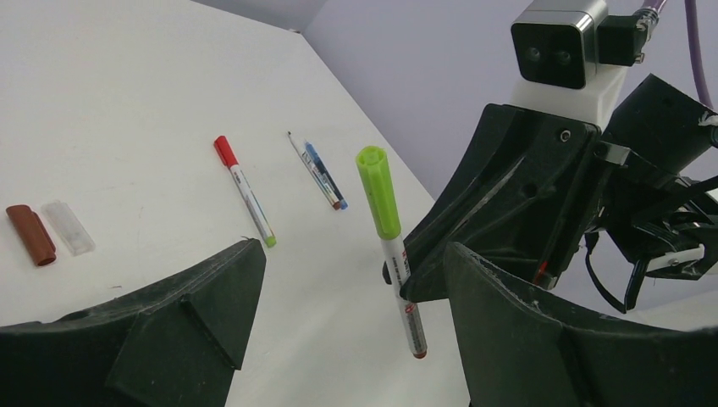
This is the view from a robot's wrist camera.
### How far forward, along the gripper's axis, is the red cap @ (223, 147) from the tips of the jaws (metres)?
It's 0.219 metres.

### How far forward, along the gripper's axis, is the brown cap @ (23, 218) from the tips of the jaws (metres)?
It's 0.056 metres.

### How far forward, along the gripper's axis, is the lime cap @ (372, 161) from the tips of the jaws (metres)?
It's 0.025 metres.

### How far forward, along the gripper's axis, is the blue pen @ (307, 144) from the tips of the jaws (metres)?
It's 0.326 metres.

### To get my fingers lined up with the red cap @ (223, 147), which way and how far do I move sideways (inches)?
Just about 6.0 inches left.

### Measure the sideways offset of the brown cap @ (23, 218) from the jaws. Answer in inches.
Around 8.4 inches left.

